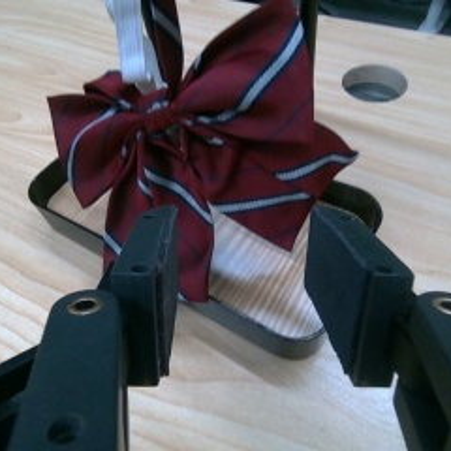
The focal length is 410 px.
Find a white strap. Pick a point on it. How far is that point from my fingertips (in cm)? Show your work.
Where the fingertips would meet: at (242, 249), depth: about 11.2 cm
White strap: at (136, 51), depth: about 16.5 cm
Ahead = object depth - fingertip depth = 16.5 - 11.2 = 5.3 cm
Right of the fingertips: about -3.9 cm
Down from the fingertips: about -7.7 cm
Total distance = sqrt(ahead^2 + right^2 + down^2) = sqrt(5.3^2 + (-3.9)^2 + (-7.7)^2) = 10.1 cm
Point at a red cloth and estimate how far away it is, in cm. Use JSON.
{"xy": [215, 141], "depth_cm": 17.3}
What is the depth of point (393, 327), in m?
0.075
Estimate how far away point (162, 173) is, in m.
0.193
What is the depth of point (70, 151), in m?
0.200
